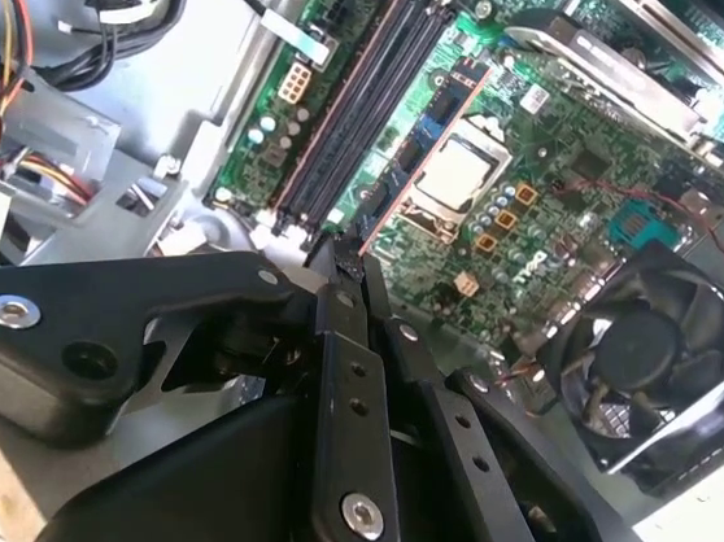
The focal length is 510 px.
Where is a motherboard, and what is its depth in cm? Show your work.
Pixel: (505, 136)
Edge pixels: (312, 33), (703, 228)
Span in pixels = sqrt((703 - 312)^2 + (228 - 33)^2) = 437 px
Real span ≈ 24.0 cm
Depth = focal length * real span / span in pixels = 510 * 24.0 / 437 = 28.0 cm
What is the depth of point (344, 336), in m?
0.11
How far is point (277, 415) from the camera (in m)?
0.08
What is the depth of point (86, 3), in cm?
26.9
